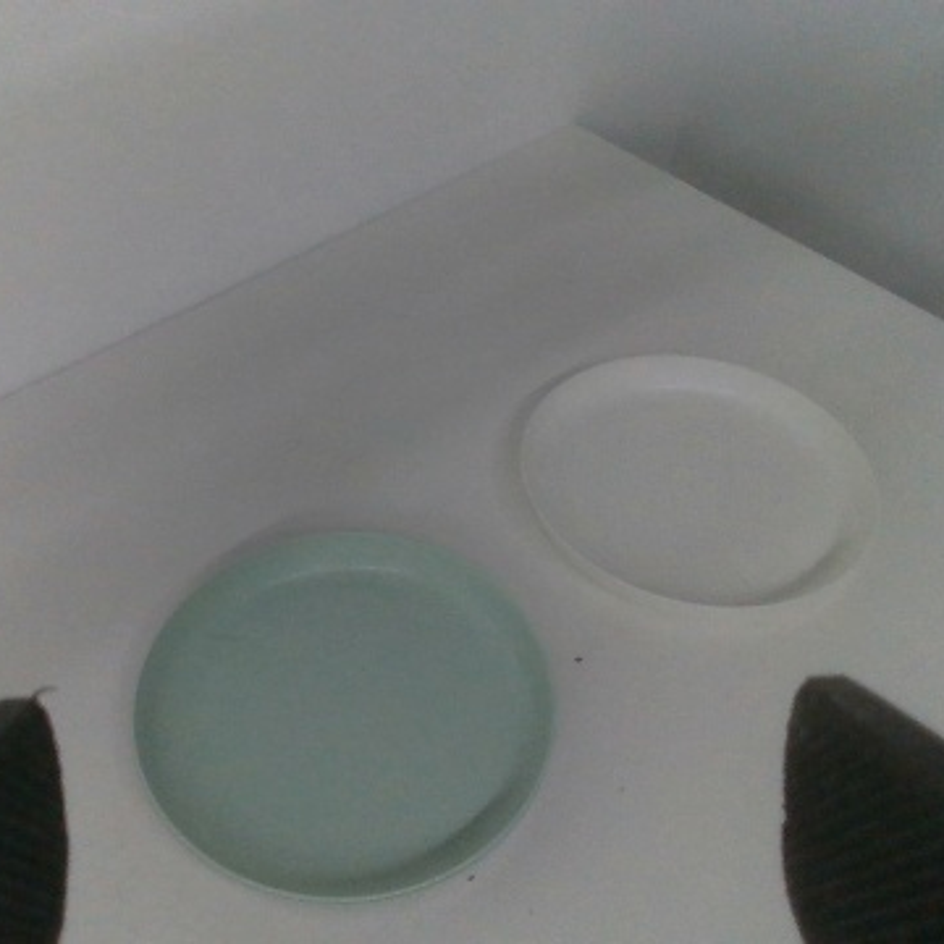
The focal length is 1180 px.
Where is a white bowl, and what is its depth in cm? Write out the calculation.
Position in the image: (693, 478)
Endpoints: (522, 429), (868, 528)
Size in the image = √((868 − 522)² + (528 − 429)²) = 360 px
Real size ≈ 18.7 cm
Distance from the camera = focal length × real size ÷ size in the image = 1180 × 18.7 ÷ 360 = 61.3 cm
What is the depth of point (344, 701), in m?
0.55
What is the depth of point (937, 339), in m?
0.73
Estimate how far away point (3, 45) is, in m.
0.58
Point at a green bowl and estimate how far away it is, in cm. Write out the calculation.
Position in the image: (342, 709)
Endpoints: (135, 714), (551, 714)
Size in the image = 551 − 135 = 416 px
Real size ≈ 18.7 cm
Distance from the camera = focal length × real size ÷ size in the image = 1180 × 18.7 ÷ 416 = 53.0 cm
